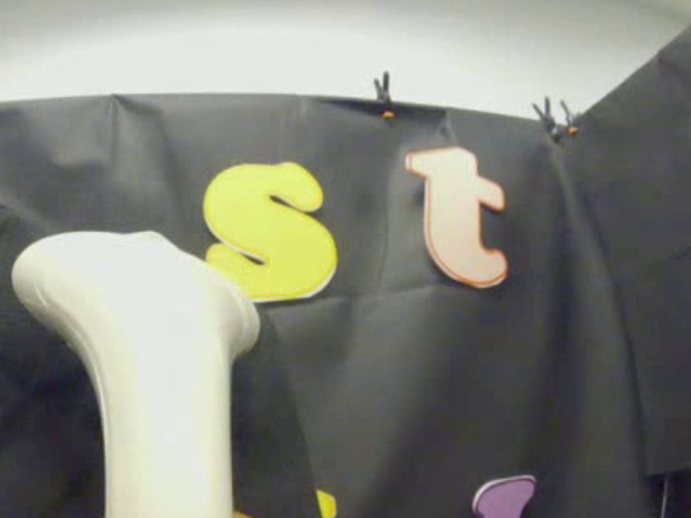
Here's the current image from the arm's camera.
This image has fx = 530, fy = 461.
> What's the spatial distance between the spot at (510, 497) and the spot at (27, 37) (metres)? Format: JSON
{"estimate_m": 1.700}
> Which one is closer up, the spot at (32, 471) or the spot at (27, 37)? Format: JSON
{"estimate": "spot at (32, 471)"}
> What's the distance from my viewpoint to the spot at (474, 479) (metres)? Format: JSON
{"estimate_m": 0.732}
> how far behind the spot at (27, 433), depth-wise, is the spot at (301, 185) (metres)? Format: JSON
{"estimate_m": 0.683}
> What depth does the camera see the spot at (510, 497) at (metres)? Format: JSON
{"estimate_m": 0.746}
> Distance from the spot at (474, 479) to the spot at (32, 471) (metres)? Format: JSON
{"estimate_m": 0.710}
